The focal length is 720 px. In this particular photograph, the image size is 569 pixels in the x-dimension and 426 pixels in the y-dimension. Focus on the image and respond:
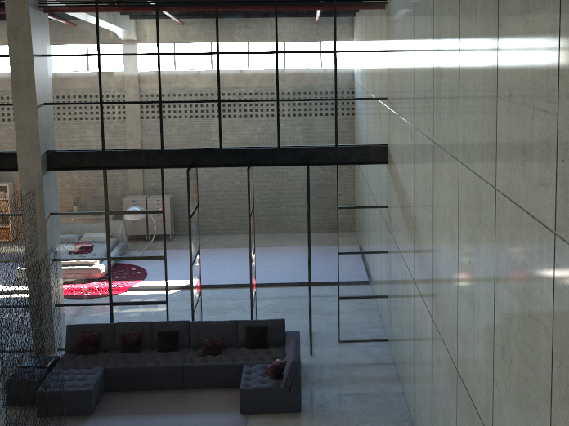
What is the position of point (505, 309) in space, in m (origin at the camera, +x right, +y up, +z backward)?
(1.80, -0.78, -5.89)

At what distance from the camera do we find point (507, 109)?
554 cm

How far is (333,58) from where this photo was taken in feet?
42.6

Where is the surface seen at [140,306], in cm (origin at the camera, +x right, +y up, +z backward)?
(-272, -174, -1417)

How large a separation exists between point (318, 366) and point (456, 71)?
7.44 meters

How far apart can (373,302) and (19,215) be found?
6.70 metres

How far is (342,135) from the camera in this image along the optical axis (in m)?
13.3

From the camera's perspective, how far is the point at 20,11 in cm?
1242

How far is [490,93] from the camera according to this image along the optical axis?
6.01 metres

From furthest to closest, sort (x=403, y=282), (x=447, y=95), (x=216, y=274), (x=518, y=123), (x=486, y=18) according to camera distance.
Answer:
(x=216, y=274)
(x=403, y=282)
(x=447, y=95)
(x=486, y=18)
(x=518, y=123)

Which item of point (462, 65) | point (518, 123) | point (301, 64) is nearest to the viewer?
point (518, 123)

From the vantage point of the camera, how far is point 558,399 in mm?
4760

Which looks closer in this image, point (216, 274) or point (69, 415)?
point (69, 415)

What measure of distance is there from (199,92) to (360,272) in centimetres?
459

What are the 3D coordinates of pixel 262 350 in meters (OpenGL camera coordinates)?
(-0.36, -2.37, -12.98)

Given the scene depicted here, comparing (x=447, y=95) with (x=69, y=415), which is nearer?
(x=447, y=95)

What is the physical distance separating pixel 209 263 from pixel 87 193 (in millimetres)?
5904

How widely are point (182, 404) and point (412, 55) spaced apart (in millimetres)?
6668

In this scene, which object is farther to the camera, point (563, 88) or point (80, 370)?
point (80, 370)

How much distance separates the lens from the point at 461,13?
6.92m

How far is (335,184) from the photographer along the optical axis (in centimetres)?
2157

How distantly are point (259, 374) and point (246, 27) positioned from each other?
604cm

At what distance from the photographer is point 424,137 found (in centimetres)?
931
